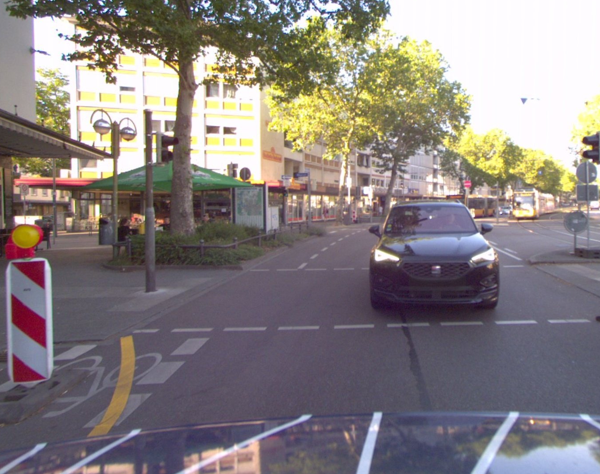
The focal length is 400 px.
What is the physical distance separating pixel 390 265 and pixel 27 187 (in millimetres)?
28460

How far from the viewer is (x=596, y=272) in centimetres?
806

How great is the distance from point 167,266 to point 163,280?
0.97 meters

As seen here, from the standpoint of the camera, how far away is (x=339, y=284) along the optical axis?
28.7 feet

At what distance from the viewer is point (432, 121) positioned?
39711 millimetres

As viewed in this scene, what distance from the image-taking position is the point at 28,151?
15.7 meters

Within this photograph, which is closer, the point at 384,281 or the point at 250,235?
the point at 384,281

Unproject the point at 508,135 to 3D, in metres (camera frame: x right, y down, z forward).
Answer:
(39.47, -19.11, 68.93)

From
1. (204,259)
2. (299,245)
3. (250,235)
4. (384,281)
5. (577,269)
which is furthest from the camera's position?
(299,245)

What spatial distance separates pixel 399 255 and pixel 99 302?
18.5 ft

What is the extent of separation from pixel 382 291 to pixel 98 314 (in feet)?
15.4

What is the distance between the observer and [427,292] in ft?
17.0

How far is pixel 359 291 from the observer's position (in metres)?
7.86

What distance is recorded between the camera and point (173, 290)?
29.5 feet

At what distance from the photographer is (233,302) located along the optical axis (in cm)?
766

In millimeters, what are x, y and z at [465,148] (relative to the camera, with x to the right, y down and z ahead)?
(31187, -16444, 70374)

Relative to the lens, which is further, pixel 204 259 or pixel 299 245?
pixel 299 245

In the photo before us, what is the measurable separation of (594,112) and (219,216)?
48.3 m

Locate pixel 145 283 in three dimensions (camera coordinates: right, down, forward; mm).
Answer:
(-3267, 996, 9901)

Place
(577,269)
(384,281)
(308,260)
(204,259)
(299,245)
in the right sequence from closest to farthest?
(384,281), (577,269), (204,259), (308,260), (299,245)

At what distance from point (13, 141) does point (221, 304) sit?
9.81 metres

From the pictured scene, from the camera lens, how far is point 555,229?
72.5 ft

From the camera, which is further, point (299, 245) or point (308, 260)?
point (299, 245)
